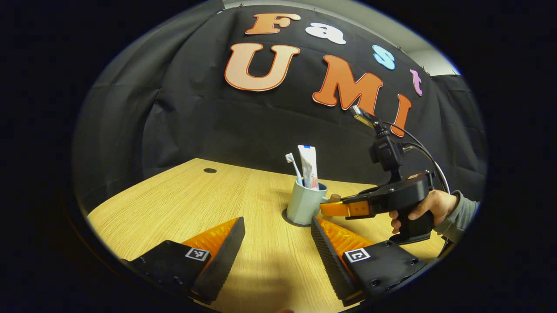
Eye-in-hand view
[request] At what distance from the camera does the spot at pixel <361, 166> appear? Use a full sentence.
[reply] Along the camera's viewing axis, the spot at pixel <361, 166> is 695 mm out.
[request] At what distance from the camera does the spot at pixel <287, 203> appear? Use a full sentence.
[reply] Along the camera's viewing axis, the spot at pixel <287, 203> is 426 mm out.
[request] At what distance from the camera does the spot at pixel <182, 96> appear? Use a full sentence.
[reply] Along the camera's viewing axis, the spot at pixel <182, 96> is 505 mm out.
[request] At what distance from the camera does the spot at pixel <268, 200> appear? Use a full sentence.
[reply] Along the camera's viewing axis, the spot at pixel <268, 200> is 422 mm out.
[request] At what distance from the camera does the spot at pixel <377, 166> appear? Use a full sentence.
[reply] Along the camera's viewing axis, the spot at pixel <377, 166> is 700 mm out.
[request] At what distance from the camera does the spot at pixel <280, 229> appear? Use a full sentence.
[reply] Along the camera's viewing axis, the spot at pixel <280, 229> is 290 mm out.
